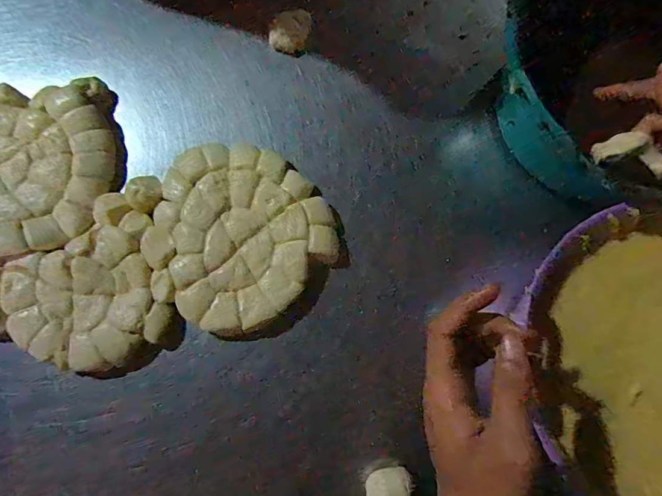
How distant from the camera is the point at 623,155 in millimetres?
378

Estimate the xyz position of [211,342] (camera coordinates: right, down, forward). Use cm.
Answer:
(-13.1, 10.3, 44.7)

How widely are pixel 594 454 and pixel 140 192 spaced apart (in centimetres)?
48.8

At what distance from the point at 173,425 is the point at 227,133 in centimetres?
32.7

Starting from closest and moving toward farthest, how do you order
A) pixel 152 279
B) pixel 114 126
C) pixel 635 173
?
pixel 635 173 → pixel 152 279 → pixel 114 126

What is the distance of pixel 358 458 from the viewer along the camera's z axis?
1.412 ft

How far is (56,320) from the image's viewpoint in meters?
0.413

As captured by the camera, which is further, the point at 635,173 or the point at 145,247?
the point at 145,247

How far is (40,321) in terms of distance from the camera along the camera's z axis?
1.342 feet

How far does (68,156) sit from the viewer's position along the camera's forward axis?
44.7 centimetres

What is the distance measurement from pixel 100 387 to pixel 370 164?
0.381 m

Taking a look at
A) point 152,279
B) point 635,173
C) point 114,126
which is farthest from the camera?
point 114,126

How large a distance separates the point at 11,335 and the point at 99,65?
33.0 centimetres

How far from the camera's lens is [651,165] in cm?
38.3

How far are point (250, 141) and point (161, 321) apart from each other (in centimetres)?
22.4

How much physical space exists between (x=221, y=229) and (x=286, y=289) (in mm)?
96

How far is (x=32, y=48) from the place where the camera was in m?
0.488

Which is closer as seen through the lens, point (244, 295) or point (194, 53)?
point (244, 295)

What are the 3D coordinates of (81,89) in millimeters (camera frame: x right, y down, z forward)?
(-288, -182, 462)

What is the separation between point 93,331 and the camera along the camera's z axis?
412mm

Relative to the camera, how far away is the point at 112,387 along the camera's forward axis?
418 millimetres

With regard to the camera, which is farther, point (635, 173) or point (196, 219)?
point (196, 219)

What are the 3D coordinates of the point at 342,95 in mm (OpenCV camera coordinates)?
(12, -185, 508)
